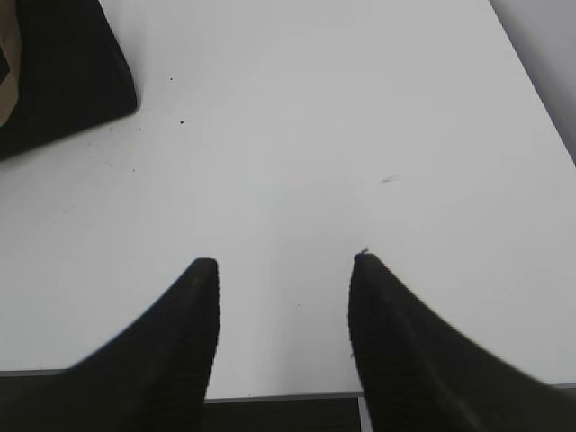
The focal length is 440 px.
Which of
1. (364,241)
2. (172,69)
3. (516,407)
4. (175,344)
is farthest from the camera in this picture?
(172,69)

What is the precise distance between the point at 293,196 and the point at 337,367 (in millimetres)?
131

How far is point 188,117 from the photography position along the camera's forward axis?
1.334 feet

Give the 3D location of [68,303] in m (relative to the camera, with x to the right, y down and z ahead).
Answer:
(-0.163, 0.077, 0.328)

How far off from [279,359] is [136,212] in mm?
168

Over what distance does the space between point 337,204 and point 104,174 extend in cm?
20.3

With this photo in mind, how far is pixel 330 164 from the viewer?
1.178ft

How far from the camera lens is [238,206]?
1.157 feet

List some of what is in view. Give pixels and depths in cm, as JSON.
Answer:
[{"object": "bag", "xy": [64, 71], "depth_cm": 35.6}]

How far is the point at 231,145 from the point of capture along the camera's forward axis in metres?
0.385

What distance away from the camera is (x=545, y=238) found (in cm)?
30.3

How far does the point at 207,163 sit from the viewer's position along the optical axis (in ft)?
1.241

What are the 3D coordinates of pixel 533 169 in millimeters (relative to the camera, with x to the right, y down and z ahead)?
(182, -22, 333)

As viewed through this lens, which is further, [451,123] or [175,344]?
[451,123]

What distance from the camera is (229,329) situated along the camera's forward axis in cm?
30.3

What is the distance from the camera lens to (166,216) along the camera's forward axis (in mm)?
357

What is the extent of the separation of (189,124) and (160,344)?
34.5 centimetres

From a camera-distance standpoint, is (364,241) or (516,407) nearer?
(516,407)
